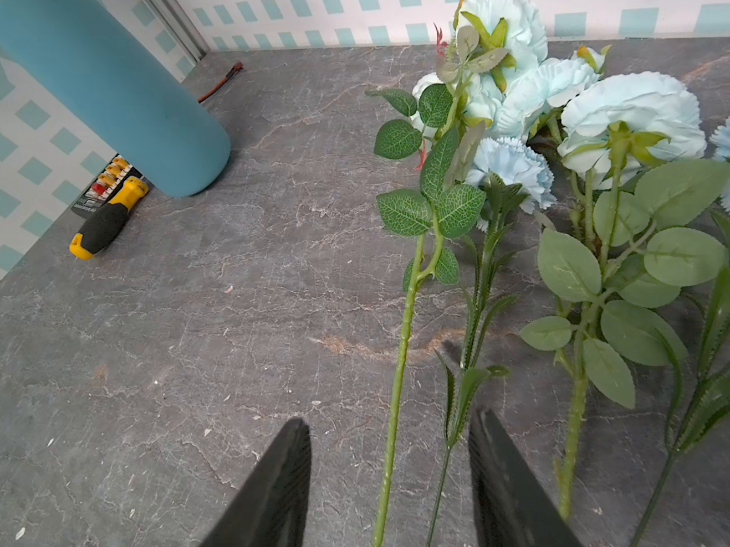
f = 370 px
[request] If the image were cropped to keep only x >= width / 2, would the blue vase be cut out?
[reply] yes
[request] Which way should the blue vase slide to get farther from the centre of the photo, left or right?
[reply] left
